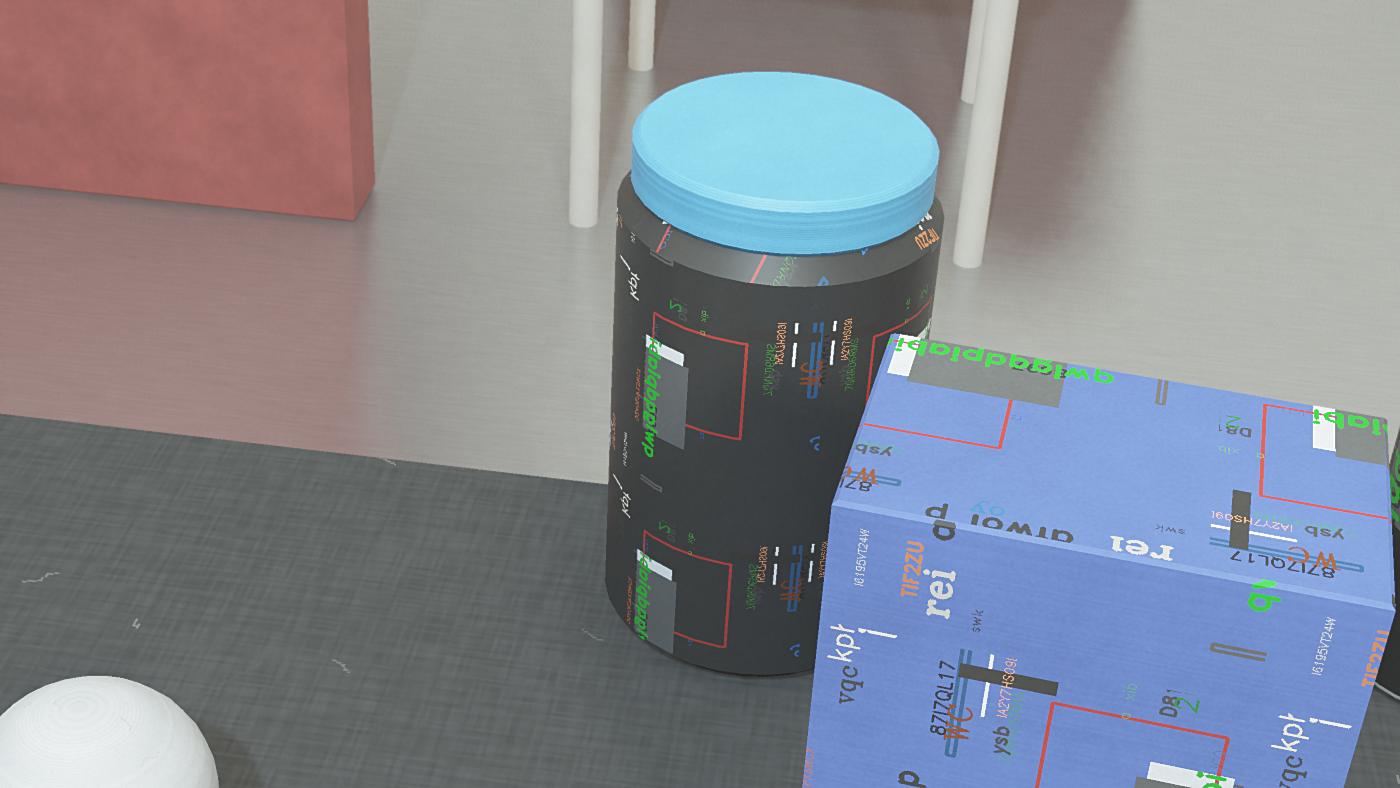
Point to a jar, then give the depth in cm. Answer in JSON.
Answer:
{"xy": [754, 349], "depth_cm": 50.5}

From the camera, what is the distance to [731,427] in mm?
518

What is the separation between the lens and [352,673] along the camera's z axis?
0.561 meters

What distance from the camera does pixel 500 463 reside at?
171.5 centimetres

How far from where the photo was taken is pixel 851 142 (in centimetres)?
51.6

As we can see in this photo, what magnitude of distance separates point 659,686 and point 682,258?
127mm

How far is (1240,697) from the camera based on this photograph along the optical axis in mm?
355

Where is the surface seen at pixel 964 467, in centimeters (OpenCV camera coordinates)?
(4.6, 1.3, 36.6)

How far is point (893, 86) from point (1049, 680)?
80.99 inches

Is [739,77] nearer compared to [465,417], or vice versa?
[739,77]

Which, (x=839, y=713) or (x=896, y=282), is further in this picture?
(x=896, y=282)

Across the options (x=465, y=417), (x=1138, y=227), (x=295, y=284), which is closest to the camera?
(x=465, y=417)

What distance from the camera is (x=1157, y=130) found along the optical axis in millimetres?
2312

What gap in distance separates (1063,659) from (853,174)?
0.173 meters

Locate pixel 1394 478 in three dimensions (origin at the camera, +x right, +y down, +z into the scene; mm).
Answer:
(183, 22, 552)

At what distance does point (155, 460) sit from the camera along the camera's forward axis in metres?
0.639

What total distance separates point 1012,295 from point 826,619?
5.409 feet

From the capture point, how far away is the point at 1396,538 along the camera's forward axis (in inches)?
21.75
